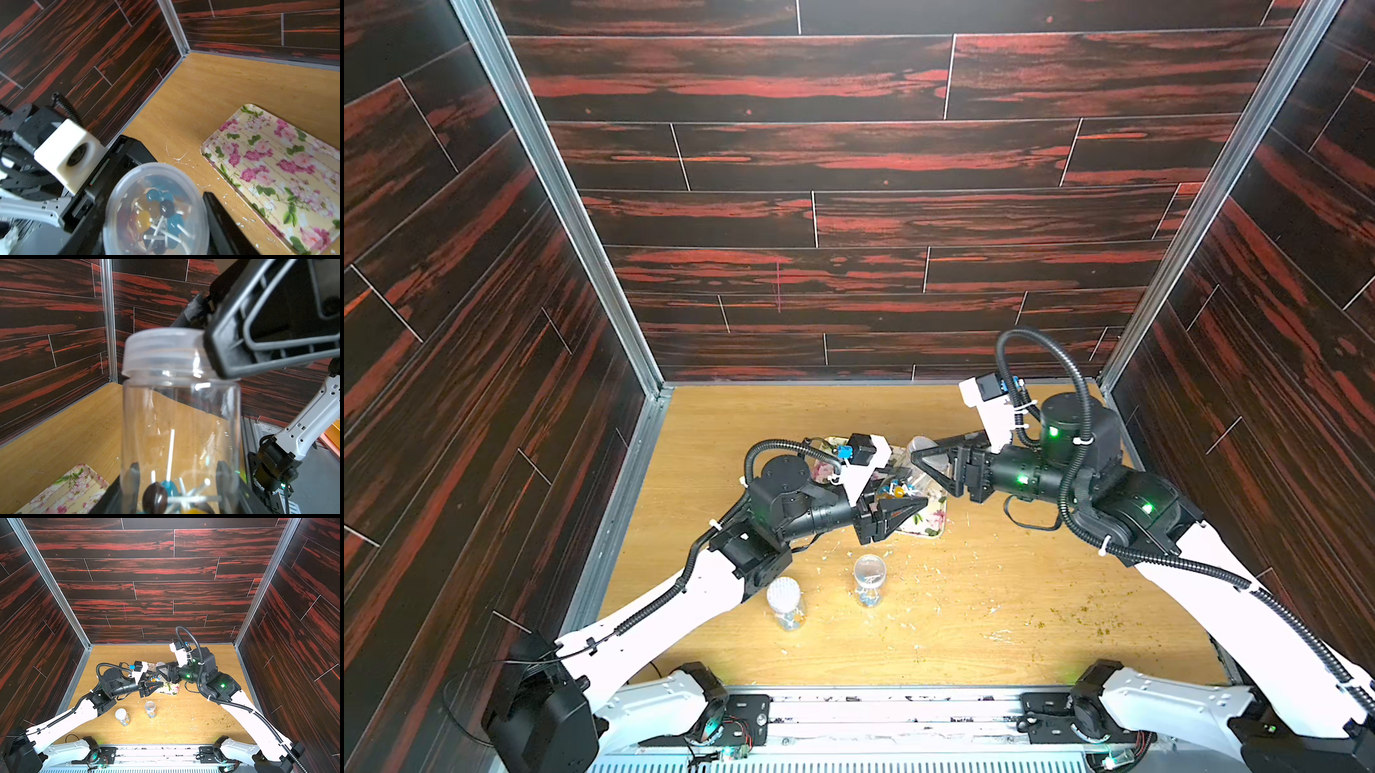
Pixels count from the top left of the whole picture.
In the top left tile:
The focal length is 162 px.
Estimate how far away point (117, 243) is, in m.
0.079
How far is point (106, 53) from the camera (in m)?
0.678
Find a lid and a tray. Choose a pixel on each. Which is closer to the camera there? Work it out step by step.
Lid: at (156, 168), depth ≈ 9.6 cm
Tray: at (293, 168), depth ≈ 37.0 cm
Compare the depths: 9.6 < 37.0
Closer: lid
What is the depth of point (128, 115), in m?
0.844
